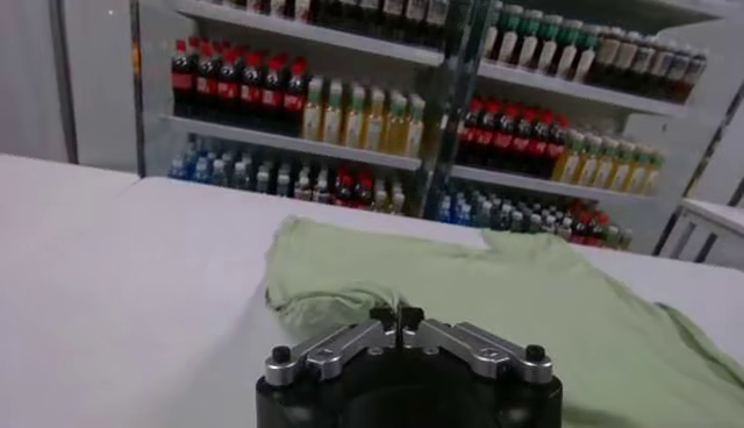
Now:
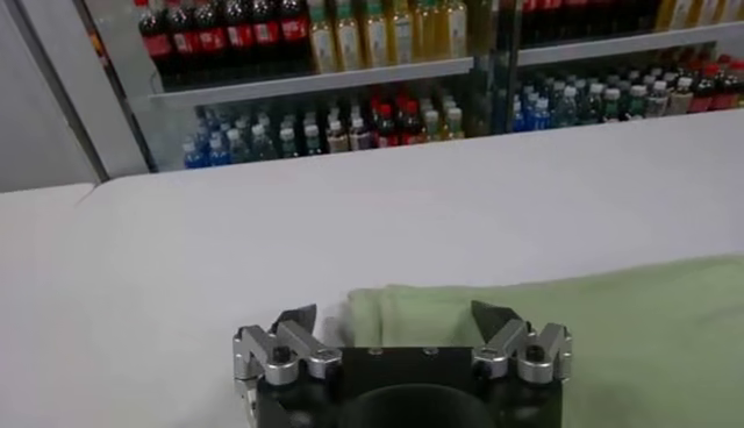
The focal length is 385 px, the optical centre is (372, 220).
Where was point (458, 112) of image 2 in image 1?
[402, 197]
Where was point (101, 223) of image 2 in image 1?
[146, 203]
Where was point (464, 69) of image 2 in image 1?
[413, 167]
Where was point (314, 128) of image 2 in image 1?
[286, 178]
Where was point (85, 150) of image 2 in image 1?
[66, 136]
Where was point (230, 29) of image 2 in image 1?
[244, 87]
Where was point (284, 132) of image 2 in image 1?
[260, 173]
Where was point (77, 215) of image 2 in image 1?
[128, 194]
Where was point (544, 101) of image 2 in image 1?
[467, 207]
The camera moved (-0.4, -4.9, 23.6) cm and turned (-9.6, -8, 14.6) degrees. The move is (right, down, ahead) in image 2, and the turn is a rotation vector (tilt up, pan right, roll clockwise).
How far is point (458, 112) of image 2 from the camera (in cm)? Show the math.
In image 1: (402, 197)
Lens distortion: small
With the camera's turn undone = (402, 197) rotated by (9.6, 8, -14.6) degrees = (442, 116)
Shift in x = 442 - 458 = -16 px
Pixels from centre = 442 - 372 = 70 px
Depth = (focal length * move right - pixels from centre * move ahead) / shift = (385 * (-0.4) - 70 * 23.6) / (-16) = (-154 - 1652) / (-16) = -1806 / (-16) = 112.9 cm
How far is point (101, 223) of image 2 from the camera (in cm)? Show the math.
In image 1: (146, 203)
Lens distortion: small
With the camera's turn undone = (146, 203) rotated by (9.6, 8, -14.6) degrees = (206, 190)
Shift in x = 206 - 101 = 105 px
Pixels from centre = 206 - 372 = -166 px
Depth = (focal length * move right - pixels from centre * move ahead) / shift = (385 * (-0.4) - (-166) * 23.6) / 105 = (-154 - (-3917.6)) / 105 = 3763.6 / 105 = 35.8 cm
